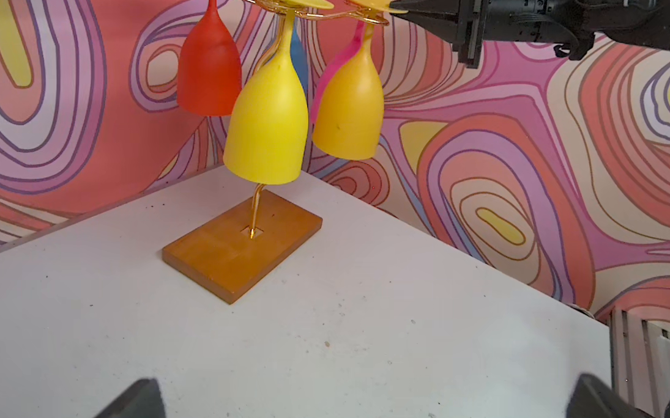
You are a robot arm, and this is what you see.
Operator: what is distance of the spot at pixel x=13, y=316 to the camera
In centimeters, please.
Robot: 46.4cm
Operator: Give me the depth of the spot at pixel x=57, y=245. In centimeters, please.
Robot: 56.0cm
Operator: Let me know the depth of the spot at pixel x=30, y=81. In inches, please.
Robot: 20.4in
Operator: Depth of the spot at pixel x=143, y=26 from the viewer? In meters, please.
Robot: 0.605m
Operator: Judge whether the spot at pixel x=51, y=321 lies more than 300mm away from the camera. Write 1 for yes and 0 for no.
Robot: 1
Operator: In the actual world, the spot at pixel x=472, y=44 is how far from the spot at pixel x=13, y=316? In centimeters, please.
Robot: 55.2cm
